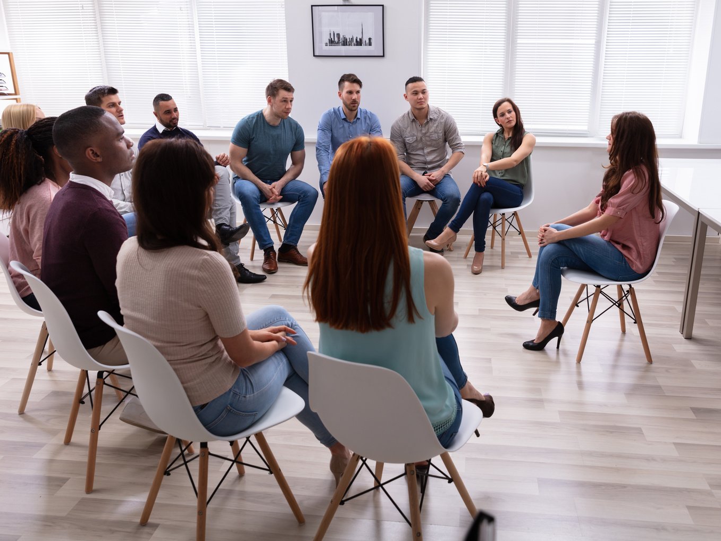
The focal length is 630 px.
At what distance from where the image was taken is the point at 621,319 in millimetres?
3373

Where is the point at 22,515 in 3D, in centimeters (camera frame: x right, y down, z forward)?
(-113, 82, 211)

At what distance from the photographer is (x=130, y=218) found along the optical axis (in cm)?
368

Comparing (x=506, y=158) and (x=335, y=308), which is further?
(x=506, y=158)

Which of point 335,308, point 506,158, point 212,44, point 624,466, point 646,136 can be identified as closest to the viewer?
point 335,308

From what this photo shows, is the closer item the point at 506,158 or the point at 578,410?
the point at 578,410

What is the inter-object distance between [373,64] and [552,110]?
62.3 inches

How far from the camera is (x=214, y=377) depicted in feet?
5.82

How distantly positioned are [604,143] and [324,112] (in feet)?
7.53

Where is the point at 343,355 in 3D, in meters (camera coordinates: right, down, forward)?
(-0.05, 0.23, 1.71)

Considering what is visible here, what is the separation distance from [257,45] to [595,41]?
2.90 metres

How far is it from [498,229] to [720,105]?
194 cm

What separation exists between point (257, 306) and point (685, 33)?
4.05 m

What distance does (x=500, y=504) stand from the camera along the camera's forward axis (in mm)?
2109

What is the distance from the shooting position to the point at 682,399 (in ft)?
8.99

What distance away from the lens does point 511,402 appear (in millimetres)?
2745

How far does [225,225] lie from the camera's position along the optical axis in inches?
174

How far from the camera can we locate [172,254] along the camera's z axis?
1667mm

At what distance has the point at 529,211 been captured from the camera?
5.34 m

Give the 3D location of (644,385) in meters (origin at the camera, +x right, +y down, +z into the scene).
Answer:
(1.31, 0.53, 2.87)

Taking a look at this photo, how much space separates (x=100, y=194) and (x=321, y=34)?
3.35 m

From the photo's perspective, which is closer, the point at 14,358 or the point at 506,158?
the point at 14,358

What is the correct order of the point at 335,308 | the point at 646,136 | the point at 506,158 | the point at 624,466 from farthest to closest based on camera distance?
the point at 506,158
the point at 646,136
the point at 624,466
the point at 335,308
